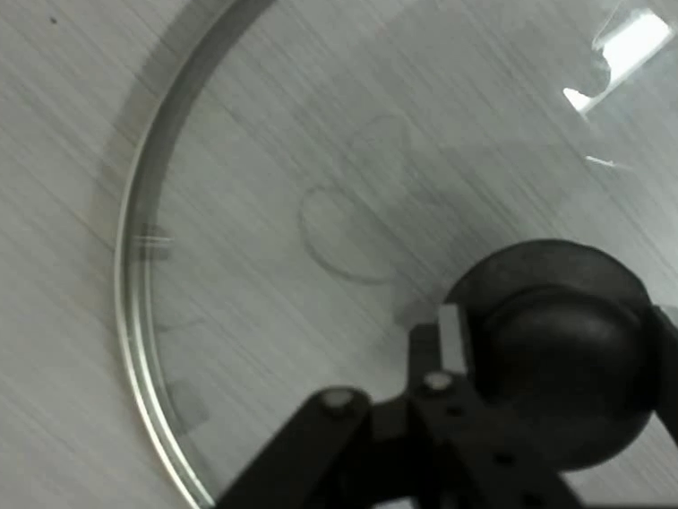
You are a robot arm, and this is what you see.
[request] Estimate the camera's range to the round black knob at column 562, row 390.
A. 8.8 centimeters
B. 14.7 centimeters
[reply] B
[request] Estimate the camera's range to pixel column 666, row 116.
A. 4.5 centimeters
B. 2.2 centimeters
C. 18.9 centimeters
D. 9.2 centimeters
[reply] C
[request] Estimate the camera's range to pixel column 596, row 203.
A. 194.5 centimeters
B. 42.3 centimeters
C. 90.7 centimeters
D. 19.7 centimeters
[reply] D
